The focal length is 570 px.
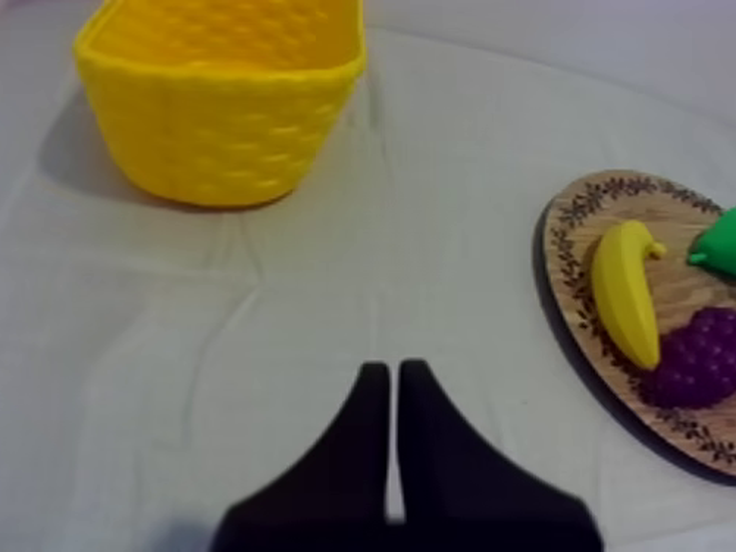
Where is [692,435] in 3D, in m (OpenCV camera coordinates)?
(0.217, 0.107, 0.325)

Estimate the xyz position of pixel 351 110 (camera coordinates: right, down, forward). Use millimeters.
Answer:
(-16, -155, 517)

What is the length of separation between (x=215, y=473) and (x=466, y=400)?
15.1cm

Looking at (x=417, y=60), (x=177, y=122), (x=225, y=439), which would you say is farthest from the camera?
(x=417, y=60)

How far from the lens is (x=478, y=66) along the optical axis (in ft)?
2.08

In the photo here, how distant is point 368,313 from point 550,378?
0.12m

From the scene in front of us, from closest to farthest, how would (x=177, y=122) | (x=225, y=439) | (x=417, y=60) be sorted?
(x=225, y=439) < (x=177, y=122) < (x=417, y=60)

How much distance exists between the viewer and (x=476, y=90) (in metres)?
0.59

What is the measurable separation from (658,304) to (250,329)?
318mm

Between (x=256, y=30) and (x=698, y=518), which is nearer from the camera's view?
(x=698, y=518)

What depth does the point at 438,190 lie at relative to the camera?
463 mm

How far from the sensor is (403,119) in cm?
52.4

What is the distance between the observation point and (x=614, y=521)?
0.29 m

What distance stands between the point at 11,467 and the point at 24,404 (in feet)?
0.13

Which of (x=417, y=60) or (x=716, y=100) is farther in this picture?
(x=716, y=100)

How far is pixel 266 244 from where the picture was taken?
38.9 centimetres

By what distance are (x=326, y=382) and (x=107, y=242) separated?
18.2 cm

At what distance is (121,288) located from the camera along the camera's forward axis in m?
0.34

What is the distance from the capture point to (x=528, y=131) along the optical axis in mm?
555

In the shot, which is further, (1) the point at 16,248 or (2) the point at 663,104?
(2) the point at 663,104

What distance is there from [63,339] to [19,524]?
119 millimetres

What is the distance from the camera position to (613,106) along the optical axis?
0.65 m

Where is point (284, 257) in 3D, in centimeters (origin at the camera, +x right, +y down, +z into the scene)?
(-5.7, -1.2, 38.4)
